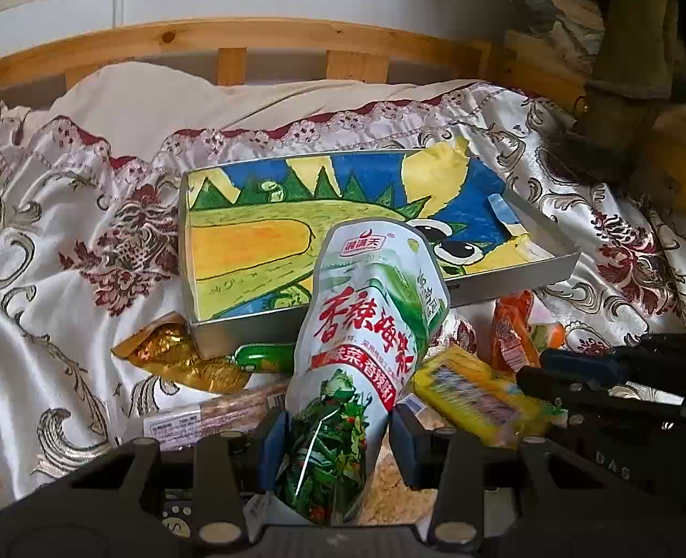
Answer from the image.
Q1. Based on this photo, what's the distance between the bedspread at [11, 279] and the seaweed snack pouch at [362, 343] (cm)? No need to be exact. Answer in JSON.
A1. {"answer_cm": 29}

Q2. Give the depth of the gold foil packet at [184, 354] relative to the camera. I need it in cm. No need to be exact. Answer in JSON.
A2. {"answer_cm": 26}

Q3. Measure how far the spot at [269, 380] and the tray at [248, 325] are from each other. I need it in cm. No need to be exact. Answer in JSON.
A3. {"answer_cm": 4}

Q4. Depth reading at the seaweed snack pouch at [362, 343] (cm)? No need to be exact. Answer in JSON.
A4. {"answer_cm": 14}

